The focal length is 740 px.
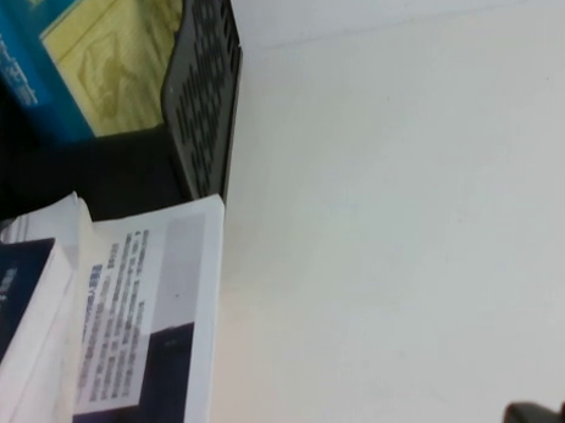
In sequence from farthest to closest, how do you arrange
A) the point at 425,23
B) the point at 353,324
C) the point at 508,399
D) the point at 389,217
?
the point at 425,23 > the point at 389,217 > the point at 353,324 > the point at 508,399

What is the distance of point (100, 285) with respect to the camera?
32.3 cm

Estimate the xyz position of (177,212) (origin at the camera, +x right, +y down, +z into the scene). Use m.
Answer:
(-0.050, 0.001, 0.352)

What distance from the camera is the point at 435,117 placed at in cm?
45.4

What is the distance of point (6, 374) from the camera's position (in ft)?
0.820

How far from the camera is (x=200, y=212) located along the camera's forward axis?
0.348 meters

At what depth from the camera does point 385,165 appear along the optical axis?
1.398 ft

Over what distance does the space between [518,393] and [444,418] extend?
0.031 metres

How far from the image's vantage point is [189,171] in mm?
360

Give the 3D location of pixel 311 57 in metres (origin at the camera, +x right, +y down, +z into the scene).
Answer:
(0.021, -0.111, 0.544)

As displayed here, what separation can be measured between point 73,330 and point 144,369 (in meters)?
0.038

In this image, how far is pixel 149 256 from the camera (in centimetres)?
33.2

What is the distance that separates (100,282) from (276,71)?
0.865 feet

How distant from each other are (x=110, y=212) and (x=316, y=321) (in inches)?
4.41

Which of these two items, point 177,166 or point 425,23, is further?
point 425,23

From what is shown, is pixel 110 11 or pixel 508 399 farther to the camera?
pixel 110 11

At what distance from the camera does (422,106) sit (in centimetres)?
46.6

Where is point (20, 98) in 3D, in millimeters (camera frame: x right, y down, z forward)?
(-125, -54, 356)

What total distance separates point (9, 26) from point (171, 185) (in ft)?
0.331

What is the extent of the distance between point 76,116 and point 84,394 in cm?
15.5

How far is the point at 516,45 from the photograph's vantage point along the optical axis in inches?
19.67

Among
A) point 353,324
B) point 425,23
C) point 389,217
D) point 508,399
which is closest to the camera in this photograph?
point 508,399
